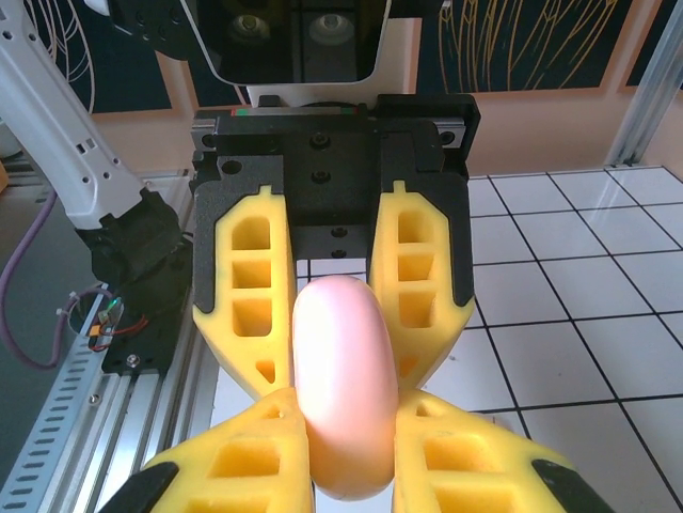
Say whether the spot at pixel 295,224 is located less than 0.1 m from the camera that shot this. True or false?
False
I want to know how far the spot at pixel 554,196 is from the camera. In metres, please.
0.657
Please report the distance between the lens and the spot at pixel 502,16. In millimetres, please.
614
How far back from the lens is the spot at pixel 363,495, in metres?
0.079
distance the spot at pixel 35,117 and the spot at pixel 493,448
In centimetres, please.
40.0
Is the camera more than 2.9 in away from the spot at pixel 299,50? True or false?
True
